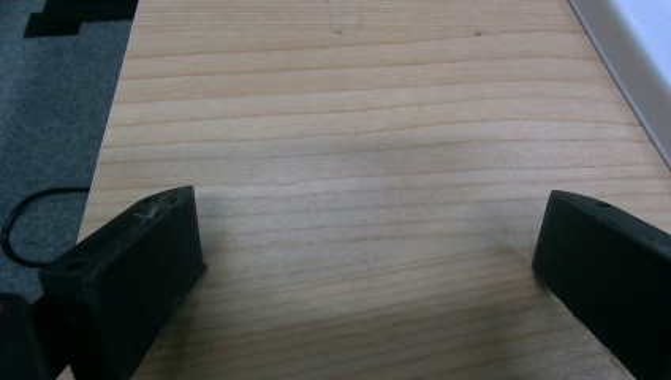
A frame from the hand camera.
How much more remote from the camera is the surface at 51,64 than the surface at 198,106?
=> ~84.3 cm
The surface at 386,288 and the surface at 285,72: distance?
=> ~8.3 cm
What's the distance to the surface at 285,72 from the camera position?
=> ~12.5 cm
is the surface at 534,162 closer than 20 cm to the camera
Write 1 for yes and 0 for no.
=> 1
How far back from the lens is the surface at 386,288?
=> ~9.3 cm
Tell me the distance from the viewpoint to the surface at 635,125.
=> ~11.5 cm
